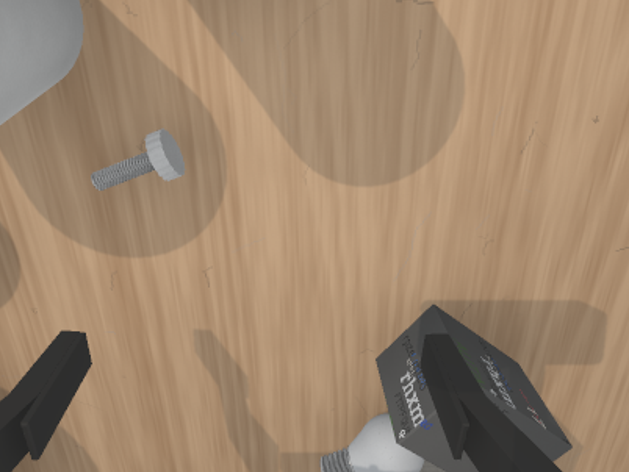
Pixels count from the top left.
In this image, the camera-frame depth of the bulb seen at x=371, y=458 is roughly 0.23 metres.
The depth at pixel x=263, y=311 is 0.22 metres.
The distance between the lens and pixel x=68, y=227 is 0.20 metres.
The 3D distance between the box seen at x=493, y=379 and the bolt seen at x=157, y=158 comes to 0.16 metres.
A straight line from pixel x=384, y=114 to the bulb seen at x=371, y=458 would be 0.16 metres long.
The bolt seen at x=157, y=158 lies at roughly 0.17 metres from the camera.
